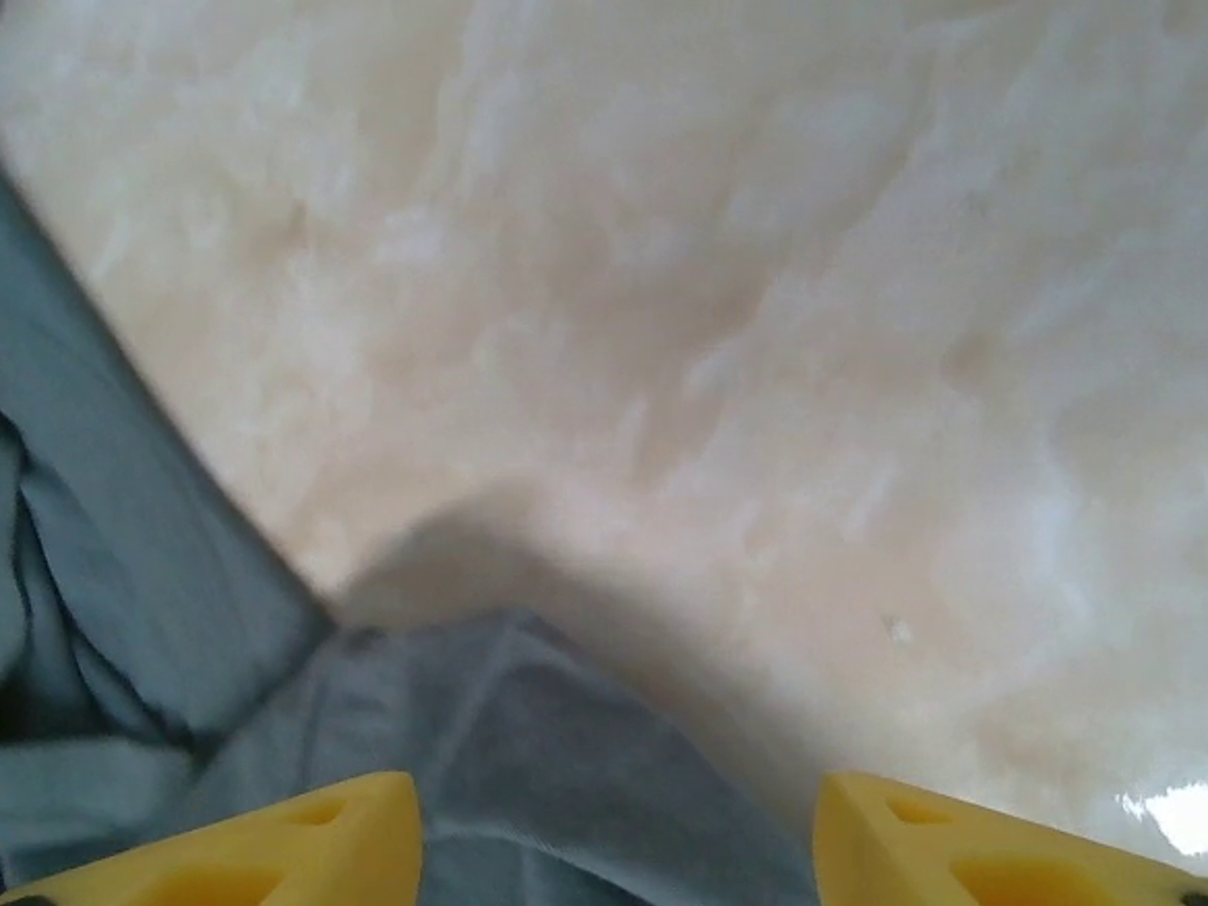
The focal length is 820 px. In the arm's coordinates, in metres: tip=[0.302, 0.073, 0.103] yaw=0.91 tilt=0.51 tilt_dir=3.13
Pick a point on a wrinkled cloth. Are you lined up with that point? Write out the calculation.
Wrinkled cloth: at (154, 683)
Going straight down, the gripper lands at: (747, 641)
Gap right in the picture ~ -0.164 m
Gap up in the picture ~ -0.021 m
Picture right, in the arm's axes = (cos(yaw), sin(yaw)) = (cos(0.91), sin(0.91)) = (0.614, 0.790)
Picture up, in the arm's axes = (-sin(yaw), cos(yaw)) = (-0.790, 0.614)
Move = gap right * picture right + gap up * picture up = -0.164 * (0.614, 0.790) + (-0.021) * (-0.790, 0.614) = (-0.084, -0.142) m
Goal = tip + move = (0.302, 0.073) + (-0.084, -0.142) = (0.218, -0.069) m
Distance to move = sqrt((-0.084)**2 + (-0.142)**2) = 0.165 m
Lined up (within 0.02 m)? 0.165 >= 0.02, so no
